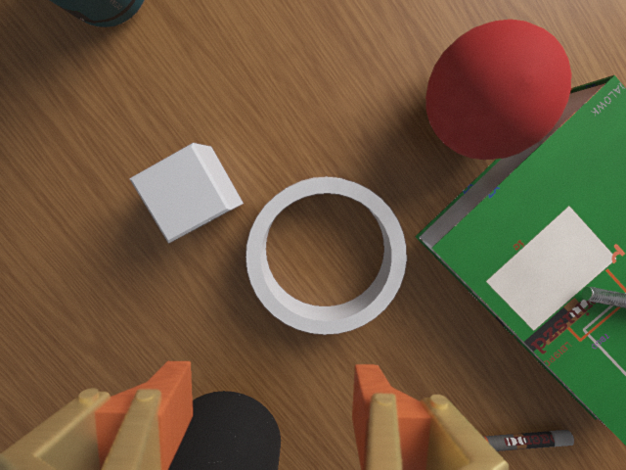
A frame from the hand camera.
Query: i need the depth for the block at x=186, y=190
Measure in meters. Round it.
Result: 0.20 metres
Query: camera to the book at x=554, y=247 distance pls
Measure in meters. Round it.
Result: 0.21 metres
Query: Pixel x=540, y=260 or the ball at x=498, y=89: which one is farther away from the camera?
Result: pixel x=540, y=260
Query: Let me know the depth of pixel x=494, y=247. Measure in meters. Round it.
Result: 0.21 metres
